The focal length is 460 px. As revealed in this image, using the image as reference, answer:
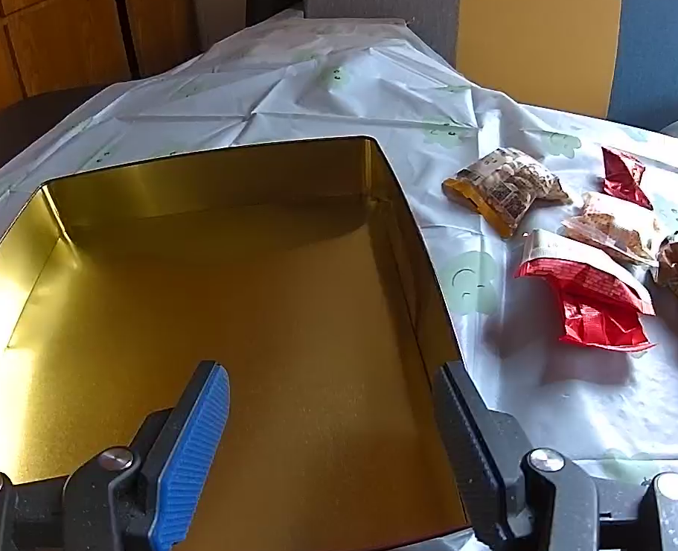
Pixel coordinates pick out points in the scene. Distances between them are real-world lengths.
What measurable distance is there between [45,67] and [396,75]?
803 millimetres

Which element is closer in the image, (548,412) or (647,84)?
(548,412)

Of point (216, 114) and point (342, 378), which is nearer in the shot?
point (342, 378)

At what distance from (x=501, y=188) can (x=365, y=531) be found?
256 millimetres

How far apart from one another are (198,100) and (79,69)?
0.658 m

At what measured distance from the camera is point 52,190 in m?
0.313

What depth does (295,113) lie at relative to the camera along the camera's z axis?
0.469m

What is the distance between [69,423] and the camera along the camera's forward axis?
214 millimetres

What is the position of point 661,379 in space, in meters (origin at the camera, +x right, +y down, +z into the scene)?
(0.188, 0.063, 0.214)

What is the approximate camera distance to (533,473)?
74mm

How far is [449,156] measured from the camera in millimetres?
390

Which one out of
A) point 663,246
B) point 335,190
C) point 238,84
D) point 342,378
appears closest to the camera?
point 342,378

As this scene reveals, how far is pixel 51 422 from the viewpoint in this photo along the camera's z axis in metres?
0.214

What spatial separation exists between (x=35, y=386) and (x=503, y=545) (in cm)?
27.0

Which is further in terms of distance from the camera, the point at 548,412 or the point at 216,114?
the point at 216,114

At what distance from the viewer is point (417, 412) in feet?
0.715

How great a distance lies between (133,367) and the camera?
242 mm

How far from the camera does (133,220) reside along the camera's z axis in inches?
13.54

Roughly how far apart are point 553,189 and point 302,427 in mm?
261

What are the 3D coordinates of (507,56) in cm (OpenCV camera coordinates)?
(37.8, -47.8, 88.2)

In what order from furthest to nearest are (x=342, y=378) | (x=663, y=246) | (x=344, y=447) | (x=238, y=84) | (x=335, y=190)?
1. (x=238, y=84)
2. (x=335, y=190)
3. (x=663, y=246)
4. (x=342, y=378)
5. (x=344, y=447)

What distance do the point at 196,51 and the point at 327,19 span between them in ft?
2.265

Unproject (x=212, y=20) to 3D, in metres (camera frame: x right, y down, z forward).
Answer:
(-0.421, -0.844, 1.313)
